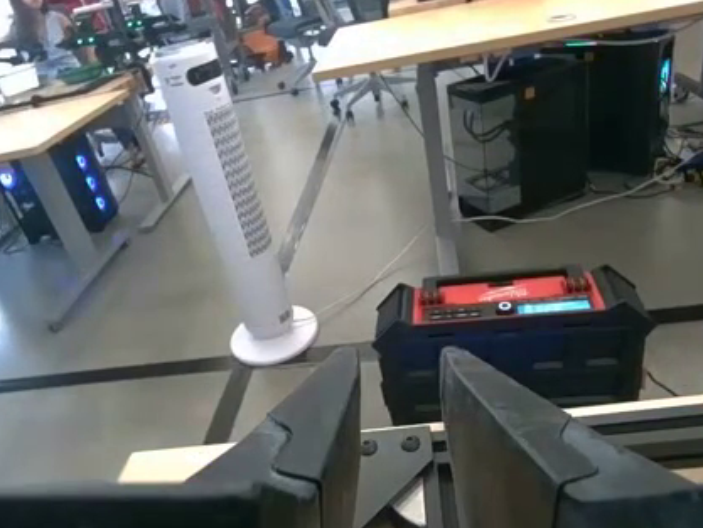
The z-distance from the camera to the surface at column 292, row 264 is 2.20 m.
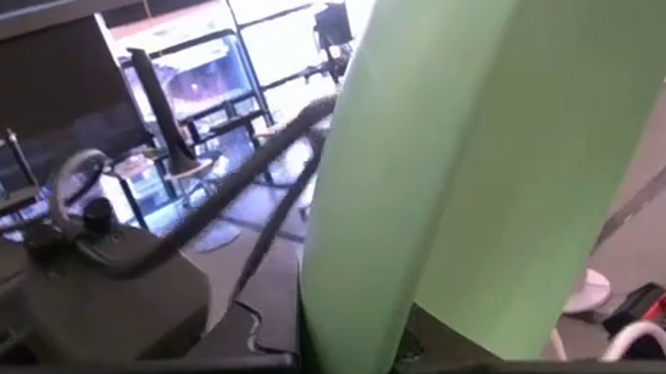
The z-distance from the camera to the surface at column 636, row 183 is 2.55 m.
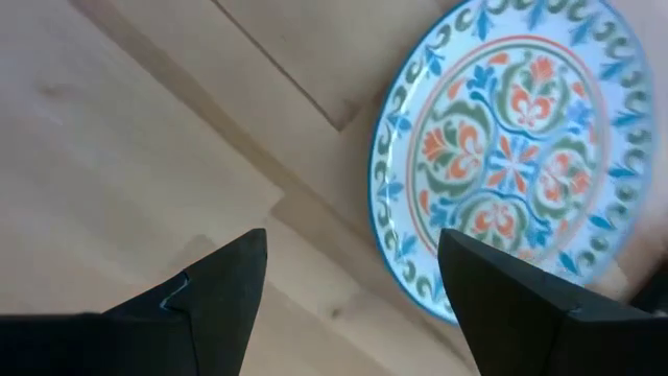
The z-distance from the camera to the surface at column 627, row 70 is 0.22 m.
